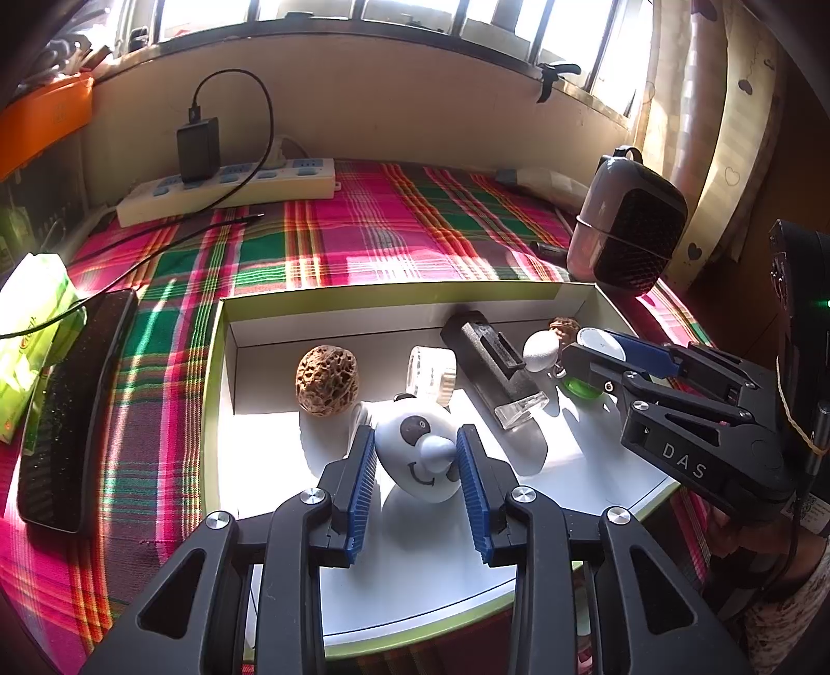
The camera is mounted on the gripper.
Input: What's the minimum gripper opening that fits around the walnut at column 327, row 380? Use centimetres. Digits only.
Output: 2.7
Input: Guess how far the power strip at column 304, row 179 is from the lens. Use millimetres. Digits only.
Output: 269
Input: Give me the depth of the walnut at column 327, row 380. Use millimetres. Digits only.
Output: 124
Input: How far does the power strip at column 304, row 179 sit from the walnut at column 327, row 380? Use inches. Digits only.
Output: 9.6
